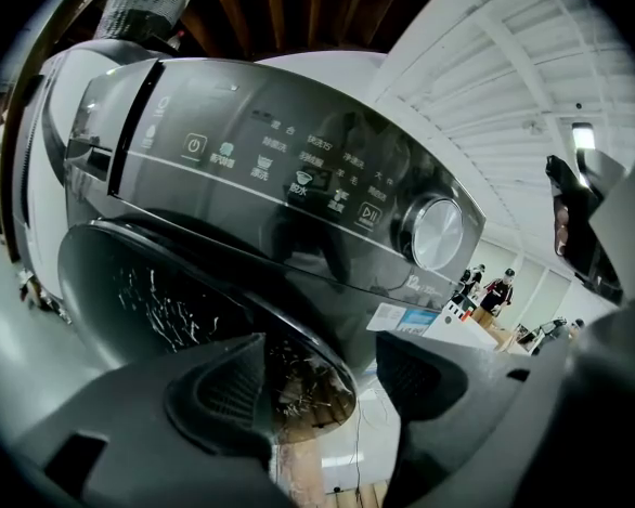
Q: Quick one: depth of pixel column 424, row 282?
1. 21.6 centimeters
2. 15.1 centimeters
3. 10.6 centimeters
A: 2
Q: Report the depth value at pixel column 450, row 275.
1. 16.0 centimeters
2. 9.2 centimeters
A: 1
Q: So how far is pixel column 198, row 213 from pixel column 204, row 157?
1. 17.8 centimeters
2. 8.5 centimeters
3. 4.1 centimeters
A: 3
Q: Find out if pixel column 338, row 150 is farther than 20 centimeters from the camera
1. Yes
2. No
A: 2
